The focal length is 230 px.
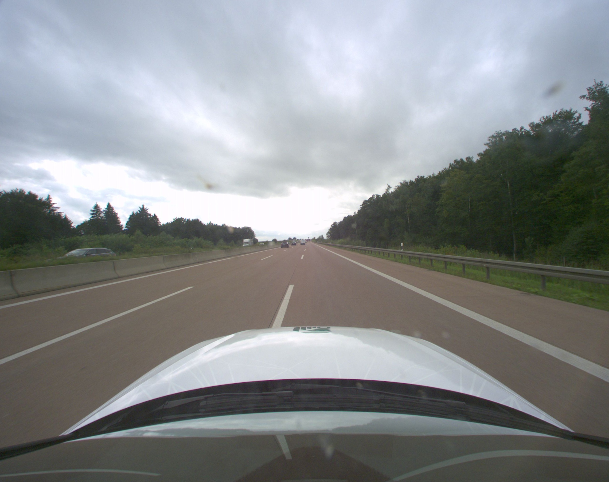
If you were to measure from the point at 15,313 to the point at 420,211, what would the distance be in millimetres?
75723

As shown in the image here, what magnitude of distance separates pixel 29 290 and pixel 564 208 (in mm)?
60159

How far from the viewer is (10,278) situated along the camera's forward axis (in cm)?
681

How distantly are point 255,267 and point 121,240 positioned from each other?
73.2m

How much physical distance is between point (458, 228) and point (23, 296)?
62553 mm

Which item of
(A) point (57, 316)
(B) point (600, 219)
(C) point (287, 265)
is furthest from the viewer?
(B) point (600, 219)

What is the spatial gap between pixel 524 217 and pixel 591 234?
839 inches

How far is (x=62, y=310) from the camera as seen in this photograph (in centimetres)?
531

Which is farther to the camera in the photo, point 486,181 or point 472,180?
point 472,180

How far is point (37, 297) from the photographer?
22.2 feet

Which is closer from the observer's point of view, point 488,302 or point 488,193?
point 488,302

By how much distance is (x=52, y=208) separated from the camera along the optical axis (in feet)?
247

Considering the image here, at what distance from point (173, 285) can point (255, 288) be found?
3269mm

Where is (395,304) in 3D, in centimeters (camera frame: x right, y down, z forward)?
(206, 151, 539)

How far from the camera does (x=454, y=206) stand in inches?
2127

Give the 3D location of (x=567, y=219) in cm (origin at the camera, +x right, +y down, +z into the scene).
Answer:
(4231, -326, 3727)

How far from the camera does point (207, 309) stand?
5.28 meters

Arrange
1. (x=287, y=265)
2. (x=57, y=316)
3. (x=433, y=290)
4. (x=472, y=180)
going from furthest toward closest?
(x=472, y=180) → (x=287, y=265) → (x=433, y=290) → (x=57, y=316)

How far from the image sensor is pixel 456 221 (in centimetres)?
5436

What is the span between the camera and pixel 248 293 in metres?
6.79

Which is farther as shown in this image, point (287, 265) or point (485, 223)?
point (485, 223)

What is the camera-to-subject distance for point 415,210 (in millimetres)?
68249

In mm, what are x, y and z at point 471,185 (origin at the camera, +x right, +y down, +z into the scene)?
(40805, -13369, 57017)
